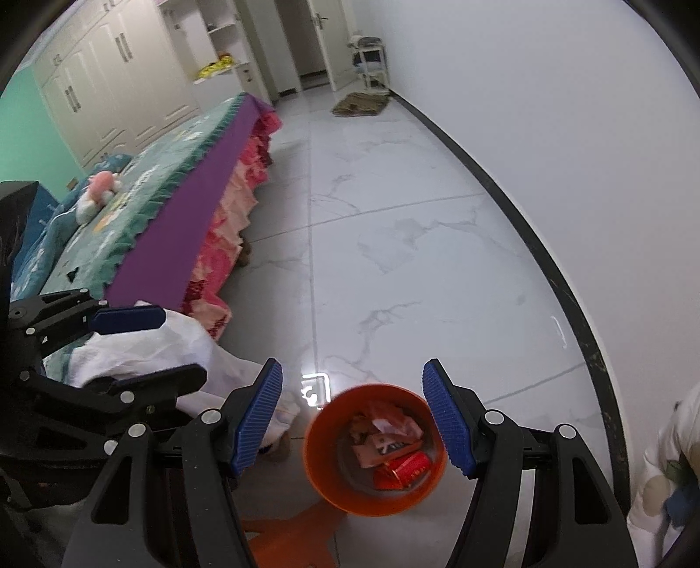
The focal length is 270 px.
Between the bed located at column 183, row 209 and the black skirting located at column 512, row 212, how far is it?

about 107.5cm

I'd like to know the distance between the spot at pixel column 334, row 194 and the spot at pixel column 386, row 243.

about 41.1cm

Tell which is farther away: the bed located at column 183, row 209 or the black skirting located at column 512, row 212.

the black skirting

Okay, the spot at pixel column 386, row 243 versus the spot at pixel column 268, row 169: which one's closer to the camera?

the spot at pixel column 386, row 243

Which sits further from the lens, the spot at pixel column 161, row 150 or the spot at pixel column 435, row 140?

the spot at pixel column 435, row 140

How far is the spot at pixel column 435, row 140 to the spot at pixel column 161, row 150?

about 141.6cm

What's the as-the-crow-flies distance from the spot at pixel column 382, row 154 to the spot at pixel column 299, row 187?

about 48.5cm

